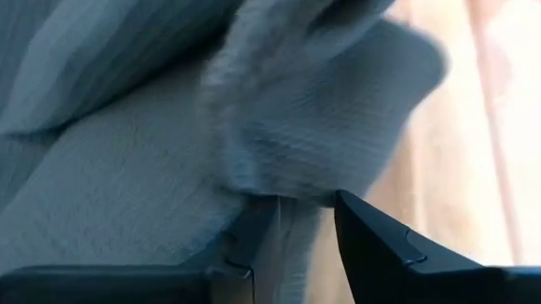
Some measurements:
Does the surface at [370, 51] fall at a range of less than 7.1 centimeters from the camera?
no

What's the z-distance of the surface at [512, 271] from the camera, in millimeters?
Depth: 35 millimeters.

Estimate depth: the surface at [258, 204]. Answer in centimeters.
About 9.4 centimeters from the camera.

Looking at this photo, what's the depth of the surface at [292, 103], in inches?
About 4.2 inches from the camera.

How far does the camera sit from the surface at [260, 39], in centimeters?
Maybe 8.5 centimeters.

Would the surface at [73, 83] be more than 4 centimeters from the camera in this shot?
yes

